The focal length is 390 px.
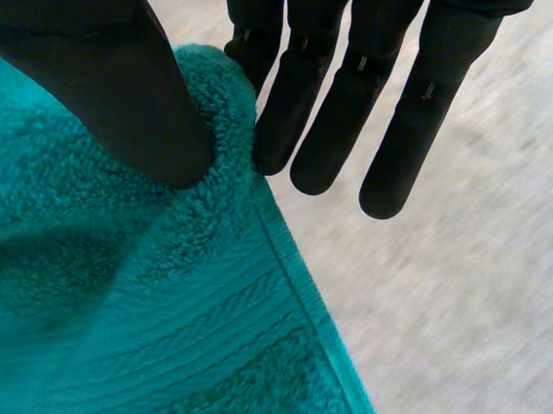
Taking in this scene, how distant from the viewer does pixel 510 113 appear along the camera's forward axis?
0.53 metres

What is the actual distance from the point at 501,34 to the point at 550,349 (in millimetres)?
429

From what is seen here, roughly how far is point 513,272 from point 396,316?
156 mm

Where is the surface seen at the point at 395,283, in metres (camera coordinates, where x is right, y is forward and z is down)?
(0.160, 0.520, 0.103)

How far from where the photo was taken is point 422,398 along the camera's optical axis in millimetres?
488

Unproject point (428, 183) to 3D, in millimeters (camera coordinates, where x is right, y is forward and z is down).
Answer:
(210, 535, -33)

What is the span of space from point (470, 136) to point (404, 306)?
0.25 meters

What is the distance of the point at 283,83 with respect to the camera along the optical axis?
0.13 metres

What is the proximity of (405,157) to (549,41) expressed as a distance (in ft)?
1.90

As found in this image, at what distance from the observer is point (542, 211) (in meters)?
0.50

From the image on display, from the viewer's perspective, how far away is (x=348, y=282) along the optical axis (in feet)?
1.75

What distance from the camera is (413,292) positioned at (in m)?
0.51

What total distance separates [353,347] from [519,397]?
199 mm

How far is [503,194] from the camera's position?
0.51 metres

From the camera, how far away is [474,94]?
0.55m

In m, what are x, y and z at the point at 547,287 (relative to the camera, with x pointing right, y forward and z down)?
(0.336, 0.483, 0.100)

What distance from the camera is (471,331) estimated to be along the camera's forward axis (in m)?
0.49

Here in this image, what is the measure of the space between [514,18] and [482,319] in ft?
1.40
